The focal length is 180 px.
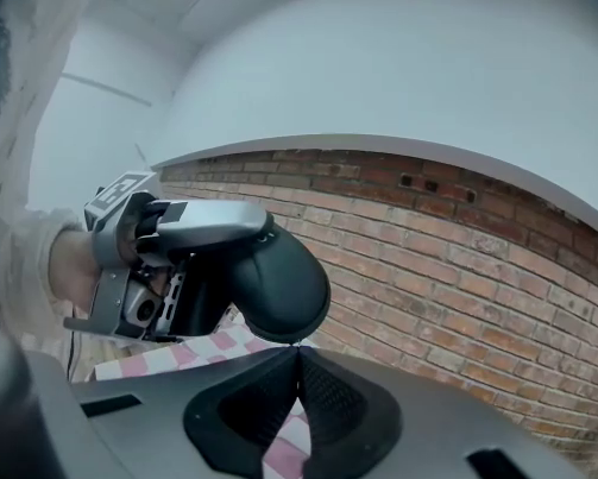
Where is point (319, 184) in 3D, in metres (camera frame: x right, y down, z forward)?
(0.074, -0.204, 0.660)

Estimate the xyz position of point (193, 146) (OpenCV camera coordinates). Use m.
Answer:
(-0.650, -0.587, 0.981)

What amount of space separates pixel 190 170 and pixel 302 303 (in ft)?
5.040

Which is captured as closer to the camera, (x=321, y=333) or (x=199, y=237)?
(x=199, y=237)

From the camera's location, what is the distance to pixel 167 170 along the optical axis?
1.602 meters

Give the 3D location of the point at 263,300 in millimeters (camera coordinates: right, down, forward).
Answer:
(-23, 38, 108)

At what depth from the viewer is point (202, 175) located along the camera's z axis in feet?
3.724

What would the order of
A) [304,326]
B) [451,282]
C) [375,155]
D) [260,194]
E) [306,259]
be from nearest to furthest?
1. [304,326]
2. [306,259]
3. [451,282]
4. [375,155]
5. [260,194]

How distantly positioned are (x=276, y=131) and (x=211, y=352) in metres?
0.746

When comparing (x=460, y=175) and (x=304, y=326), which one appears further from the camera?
(x=460, y=175)

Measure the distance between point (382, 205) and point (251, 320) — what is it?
541mm

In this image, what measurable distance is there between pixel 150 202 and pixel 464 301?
26.11 inches

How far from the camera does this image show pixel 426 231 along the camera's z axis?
0.458 m

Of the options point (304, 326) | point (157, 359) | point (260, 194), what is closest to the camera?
point (304, 326)

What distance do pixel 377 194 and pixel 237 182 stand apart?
2.302 ft

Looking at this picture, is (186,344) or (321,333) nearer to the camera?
(186,344)

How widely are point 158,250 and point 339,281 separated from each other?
0.535m

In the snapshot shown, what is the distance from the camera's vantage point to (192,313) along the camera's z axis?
140 millimetres

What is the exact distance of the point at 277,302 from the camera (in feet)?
0.353

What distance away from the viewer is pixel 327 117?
50.1 cm

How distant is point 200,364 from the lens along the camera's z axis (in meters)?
0.360

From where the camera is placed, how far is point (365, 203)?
564 millimetres

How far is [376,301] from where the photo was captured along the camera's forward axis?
1.659 feet
